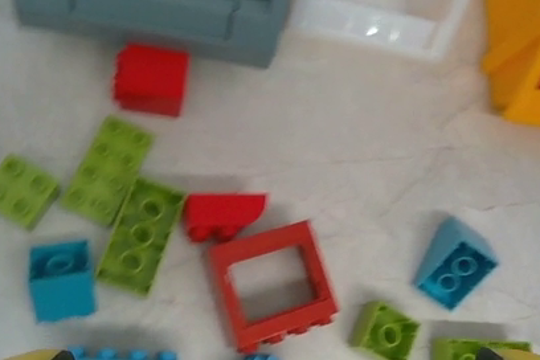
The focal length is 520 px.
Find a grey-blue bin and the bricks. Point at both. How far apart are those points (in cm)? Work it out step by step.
Grey-blue bin: at (146, 1), depth ≈ 29.7 cm
Bricks: at (138, 237), depth ≈ 29.6 cm
Gap across the image ≈ 13.5 cm
Depth gap = 29.7 - 29.6 = 0.1 cm
Total distance = √(gap across the image² + depth gap²) = √(13.5² + 0.1²) = 13.5 cm
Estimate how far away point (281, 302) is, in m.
0.327
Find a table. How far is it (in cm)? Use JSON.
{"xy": [385, 140], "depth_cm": 38.3}
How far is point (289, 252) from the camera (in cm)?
33.7
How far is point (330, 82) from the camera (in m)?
0.383
